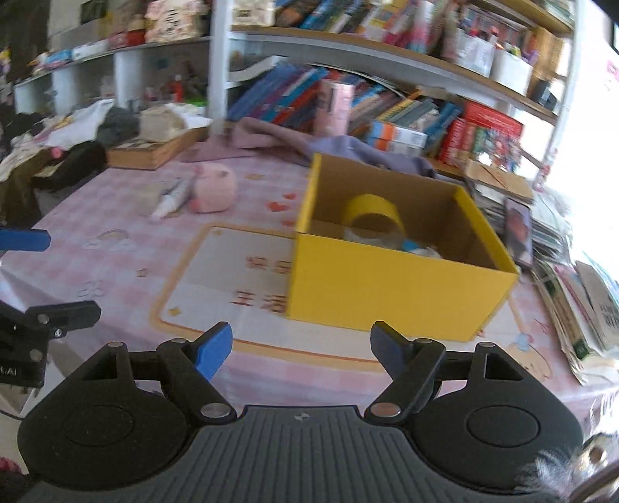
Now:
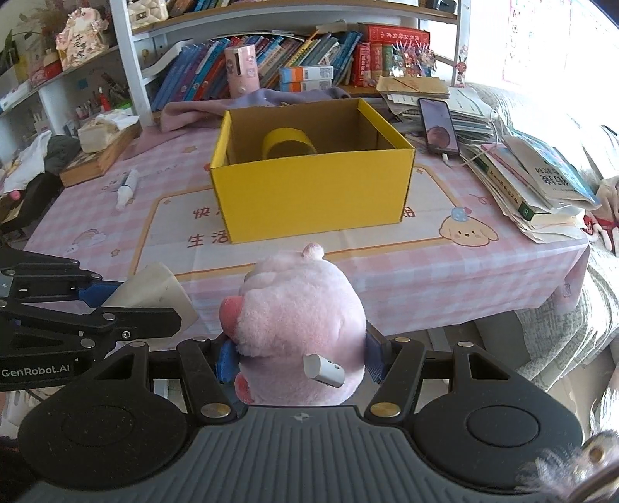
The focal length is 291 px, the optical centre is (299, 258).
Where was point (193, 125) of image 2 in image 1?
[265, 150]
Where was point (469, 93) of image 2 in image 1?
[547, 201]
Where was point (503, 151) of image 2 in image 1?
[573, 277]
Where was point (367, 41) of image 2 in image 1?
[463, 118]
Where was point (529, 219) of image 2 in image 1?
[581, 357]
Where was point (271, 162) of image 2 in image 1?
[369, 246]
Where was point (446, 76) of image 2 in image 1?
[528, 175]
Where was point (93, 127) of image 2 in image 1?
[159, 114]
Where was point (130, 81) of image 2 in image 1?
[212, 79]
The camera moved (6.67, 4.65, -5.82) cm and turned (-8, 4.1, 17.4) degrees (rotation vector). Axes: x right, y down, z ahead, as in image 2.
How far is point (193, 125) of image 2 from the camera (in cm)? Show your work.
Match in image 1: (265, 150)
Lens distortion: too large to triangulate
Depth ~ 68.7 cm
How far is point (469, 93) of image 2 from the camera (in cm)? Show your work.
Match in image 1: (547, 201)
Lens distortion: too large to triangulate
Depth ~ 62.3 cm
